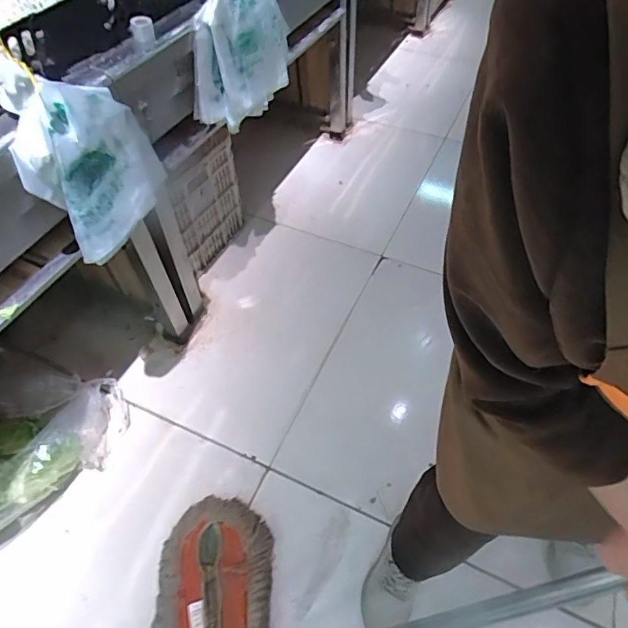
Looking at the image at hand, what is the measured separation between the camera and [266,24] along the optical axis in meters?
1.22

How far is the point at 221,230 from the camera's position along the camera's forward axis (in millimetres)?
1703

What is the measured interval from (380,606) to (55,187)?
1027mm

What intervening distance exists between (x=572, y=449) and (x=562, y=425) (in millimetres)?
32

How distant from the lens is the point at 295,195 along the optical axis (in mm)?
2045

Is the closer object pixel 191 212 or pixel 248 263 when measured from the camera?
pixel 191 212

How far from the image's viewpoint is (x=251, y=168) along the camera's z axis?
2056 millimetres

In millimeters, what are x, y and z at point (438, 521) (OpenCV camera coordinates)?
(197, 323, 776)

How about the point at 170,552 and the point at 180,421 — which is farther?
the point at 180,421

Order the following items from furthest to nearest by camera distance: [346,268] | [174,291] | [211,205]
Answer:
[346,268]
[211,205]
[174,291]

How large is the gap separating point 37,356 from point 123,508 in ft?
1.72

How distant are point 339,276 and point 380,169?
77.0 centimetres

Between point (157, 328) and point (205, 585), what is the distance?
714mm

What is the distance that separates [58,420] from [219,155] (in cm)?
90.7

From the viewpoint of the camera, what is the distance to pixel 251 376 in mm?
1517

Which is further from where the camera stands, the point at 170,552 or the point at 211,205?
the point at 211,205

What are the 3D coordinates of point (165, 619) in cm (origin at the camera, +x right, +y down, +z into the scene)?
(-31.1, 63.8, 106.9)

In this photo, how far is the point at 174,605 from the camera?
3.546ft

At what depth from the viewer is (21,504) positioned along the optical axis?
115.2 cm

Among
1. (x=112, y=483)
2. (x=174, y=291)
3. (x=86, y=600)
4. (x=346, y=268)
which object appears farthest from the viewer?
(x=346, y=268)

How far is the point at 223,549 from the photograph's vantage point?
1139mm

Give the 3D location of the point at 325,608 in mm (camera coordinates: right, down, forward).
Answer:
(28, 634, 1091)

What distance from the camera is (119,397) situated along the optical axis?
1.42m
